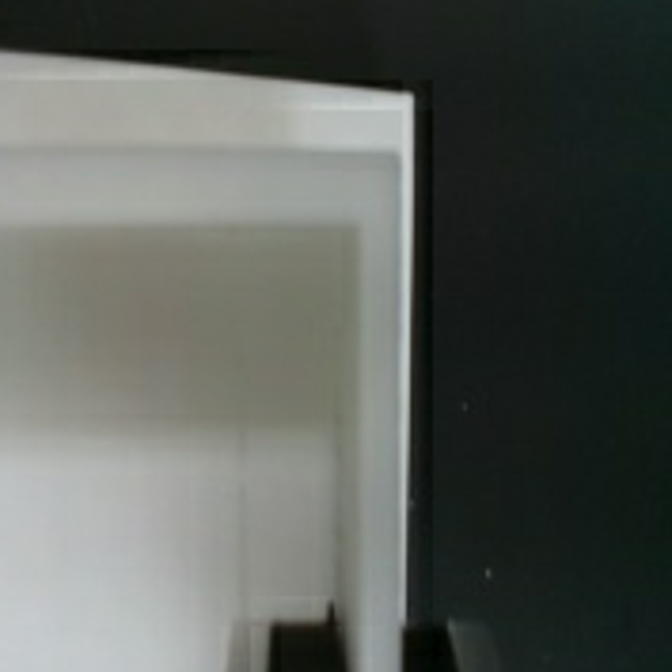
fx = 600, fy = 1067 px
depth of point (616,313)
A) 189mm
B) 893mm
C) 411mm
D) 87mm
A

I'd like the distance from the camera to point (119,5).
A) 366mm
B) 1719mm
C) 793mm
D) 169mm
D

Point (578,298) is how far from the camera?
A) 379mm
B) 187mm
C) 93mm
B

